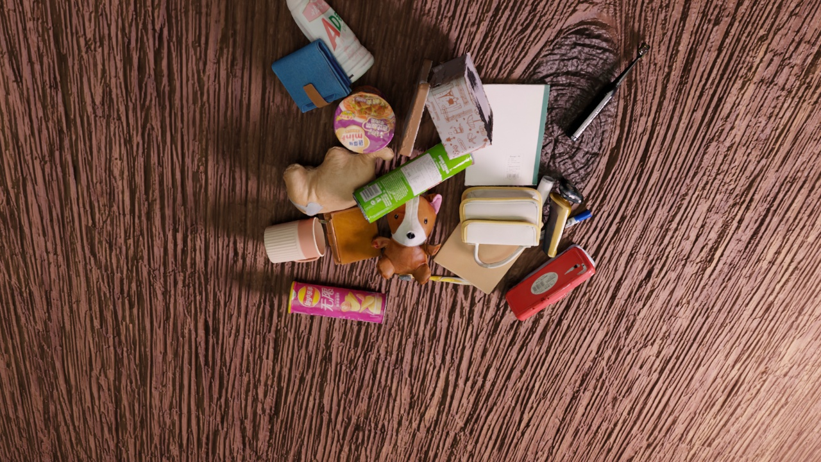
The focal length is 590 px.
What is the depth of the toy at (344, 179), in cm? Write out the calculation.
Opposite edges: (288, 198), (394, 154)
True size parallel to the image plane ≈ 22.3 cm
Size in pixels = √((394 - 288)² + (198 - 154)²) = 115 px
Distance from the camera = focal length × true size / size in pixels = 590 × 22.3 / 115 = 114.4 cm
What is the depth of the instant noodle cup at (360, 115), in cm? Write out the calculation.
Opposite edges: (364, 86), (364, 153)
True size parallel to the image plane ≈ 12.2 cm
Size in pixels = 153 - 86 = 67 px
Distance from the camera = focal length × true size / size in pixels = 590 × 12.2 / 67 = 107.4 cm
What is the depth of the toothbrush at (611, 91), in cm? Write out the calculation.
Opposite edges: (648, 44), (570, 138)
True size parallel to the image plane ≈ 22.8 cm
Size in pixels = √((648 - 570)² + (138 - 44)²) = 122 px
Distance from the camera = focal length × true size / size in pixels = 590 × 22.8 / 122 = 110.3 cm
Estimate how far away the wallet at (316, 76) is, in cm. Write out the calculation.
Opposite edges: (295, 50), (330, 103)
True size parallel to the image plane ≈ 11.1 cm
Size in pixels = √((330 - 295)² + (103 - 50)²) = 64 px
Distance from the camera = focal length × true size / size in pixels = 590 × 11.1 / 64 = 102.3 cm
